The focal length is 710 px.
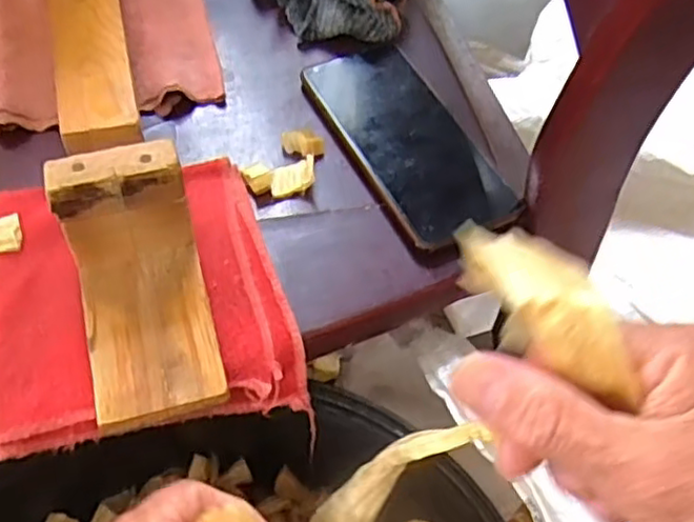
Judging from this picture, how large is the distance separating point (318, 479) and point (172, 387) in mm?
227

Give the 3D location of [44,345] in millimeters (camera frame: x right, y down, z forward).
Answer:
(-155, 43, 362)

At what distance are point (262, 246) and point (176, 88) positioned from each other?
5.17 inches

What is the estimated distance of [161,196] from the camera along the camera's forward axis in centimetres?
34.2

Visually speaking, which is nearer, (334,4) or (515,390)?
(515,390)

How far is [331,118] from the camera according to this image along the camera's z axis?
45.8 centimetres

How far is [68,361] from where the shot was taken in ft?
1.18

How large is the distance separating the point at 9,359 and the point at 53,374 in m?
0.02

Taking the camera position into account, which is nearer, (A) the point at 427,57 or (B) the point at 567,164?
(B) the point at 567,164

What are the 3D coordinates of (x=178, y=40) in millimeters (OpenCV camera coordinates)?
(-117, -153, 491)

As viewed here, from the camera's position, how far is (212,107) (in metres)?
0.47

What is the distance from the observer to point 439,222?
0.41 meters

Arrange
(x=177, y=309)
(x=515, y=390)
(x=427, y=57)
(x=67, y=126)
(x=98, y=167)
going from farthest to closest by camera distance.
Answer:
(x=427, y=57), (x=67, y=126), (x=177, y=309), (x=98, y=167), (x=515, y=390)

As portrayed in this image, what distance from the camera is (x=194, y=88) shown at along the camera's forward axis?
1.532 ft

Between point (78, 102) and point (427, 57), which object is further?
point (427, 57)

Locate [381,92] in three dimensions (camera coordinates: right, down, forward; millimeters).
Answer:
(23, -112, 471)

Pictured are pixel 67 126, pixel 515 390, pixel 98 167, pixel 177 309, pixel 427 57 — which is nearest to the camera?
pixel 515 390

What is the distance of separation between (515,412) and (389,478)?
19.6 centimetres

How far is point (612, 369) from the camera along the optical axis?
210 millimetres

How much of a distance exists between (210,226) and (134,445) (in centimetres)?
17.3

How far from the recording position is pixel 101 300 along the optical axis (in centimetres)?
35.9

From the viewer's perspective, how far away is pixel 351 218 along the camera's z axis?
0.42 meters

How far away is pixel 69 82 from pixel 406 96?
0.21 meters
